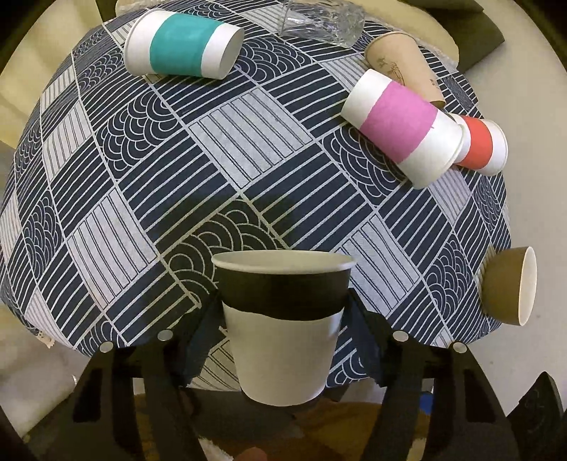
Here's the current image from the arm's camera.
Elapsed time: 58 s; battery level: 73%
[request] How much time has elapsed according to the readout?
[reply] The elapsed time is 58 s.
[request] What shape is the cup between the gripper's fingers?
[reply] It is a round cup that tapers towards the bottom.
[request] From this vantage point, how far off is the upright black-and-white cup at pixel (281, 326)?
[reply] 0.085 meters
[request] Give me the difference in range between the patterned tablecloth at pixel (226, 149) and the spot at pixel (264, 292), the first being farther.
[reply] 0.070 meters
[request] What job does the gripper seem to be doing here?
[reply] Handling a cup
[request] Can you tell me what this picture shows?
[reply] A gripper's two black fingers are around a cup above a dark surface with a white geometric pattern, where several other cups are lying around.
